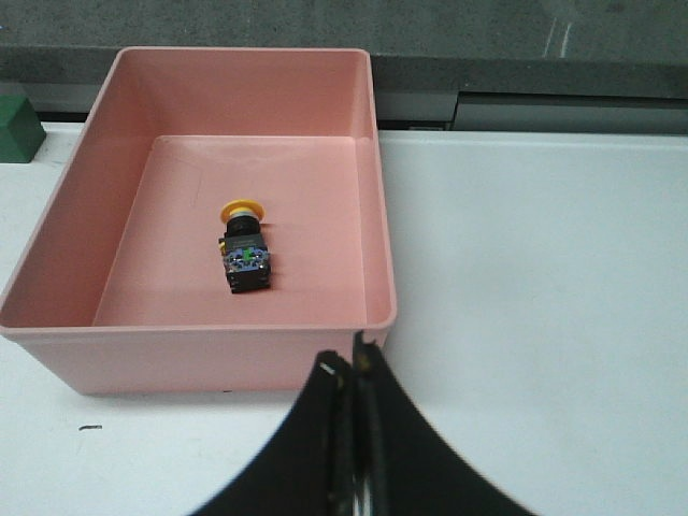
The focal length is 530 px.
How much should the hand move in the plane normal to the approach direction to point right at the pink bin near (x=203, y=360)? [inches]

Left 3.7 inches; down 4.8 inches

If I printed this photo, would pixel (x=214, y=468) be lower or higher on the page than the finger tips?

Lower

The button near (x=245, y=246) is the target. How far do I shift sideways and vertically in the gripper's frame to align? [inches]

Left 3.3 inches; down 3.3 inches

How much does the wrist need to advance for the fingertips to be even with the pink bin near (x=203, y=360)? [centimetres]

20.0 centimetres

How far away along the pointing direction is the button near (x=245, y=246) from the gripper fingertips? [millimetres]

314 millimetres

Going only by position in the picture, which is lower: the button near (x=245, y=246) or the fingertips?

The fingertips

